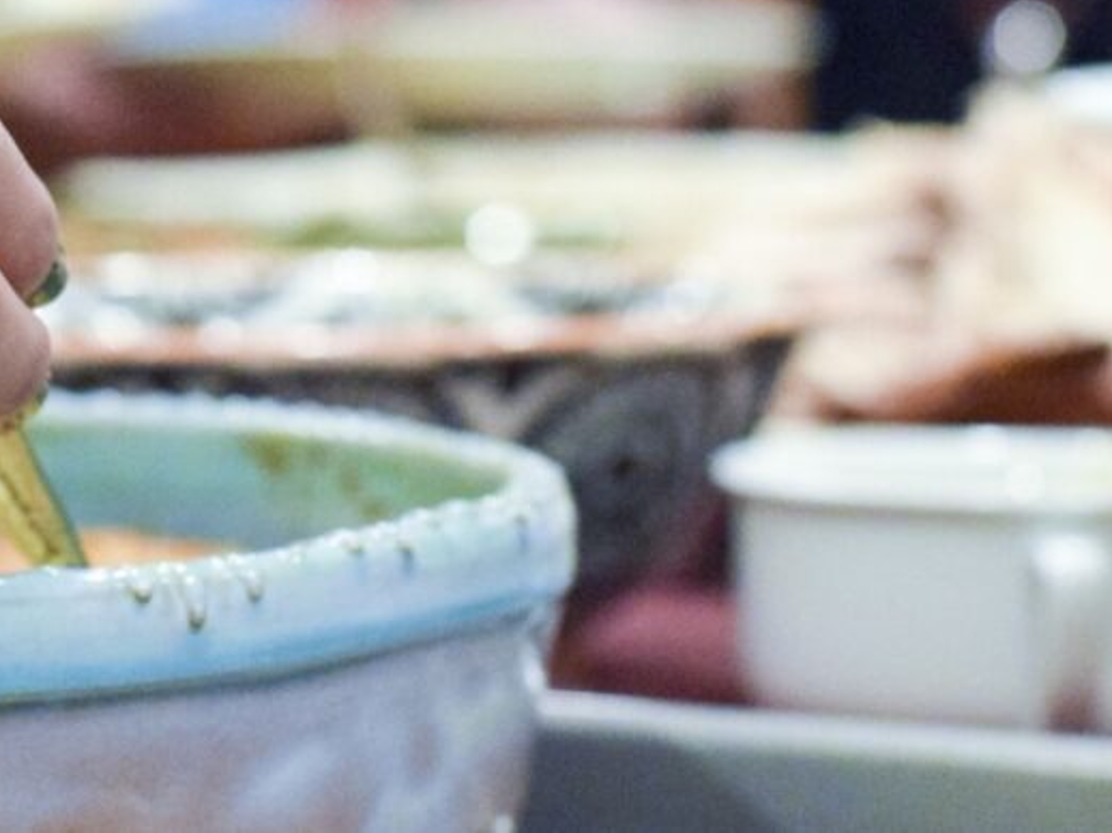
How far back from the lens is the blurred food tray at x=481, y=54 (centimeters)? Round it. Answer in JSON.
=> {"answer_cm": 208}
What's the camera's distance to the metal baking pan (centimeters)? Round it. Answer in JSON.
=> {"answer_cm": 98}
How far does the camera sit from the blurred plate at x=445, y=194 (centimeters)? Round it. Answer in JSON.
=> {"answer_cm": 163}
